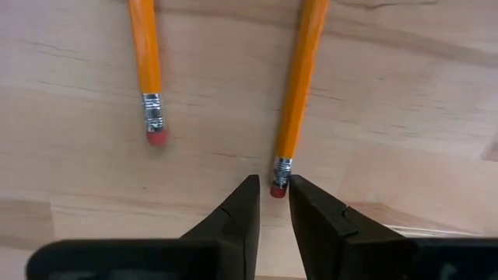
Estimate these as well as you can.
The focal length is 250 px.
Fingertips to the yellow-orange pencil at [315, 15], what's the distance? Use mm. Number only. 66
